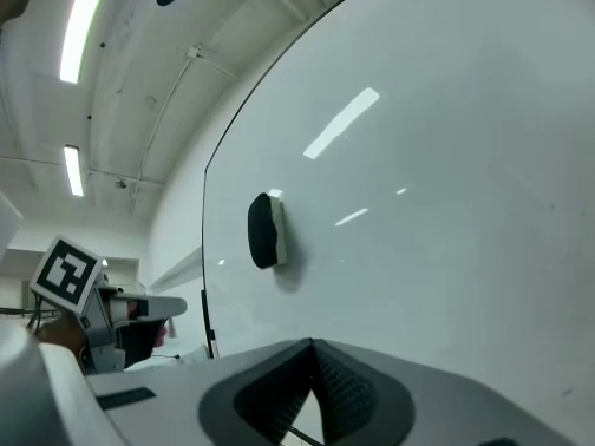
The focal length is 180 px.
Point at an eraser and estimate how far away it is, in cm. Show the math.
Pixel: (265, 233)
Opposite edges: (263, 192), (268, 266)
Span in pixels = sqrt((268 - 263)^2 + (266 - 192)^2) = 74 px
Actual span ≈ 11.1 cm
Distance = focal length * actual span / span in pixels = 180 * 11.1 / 74 = 27.0 cm
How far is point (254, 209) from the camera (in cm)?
25.9
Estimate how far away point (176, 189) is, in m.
1.79
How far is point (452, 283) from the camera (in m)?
0.12
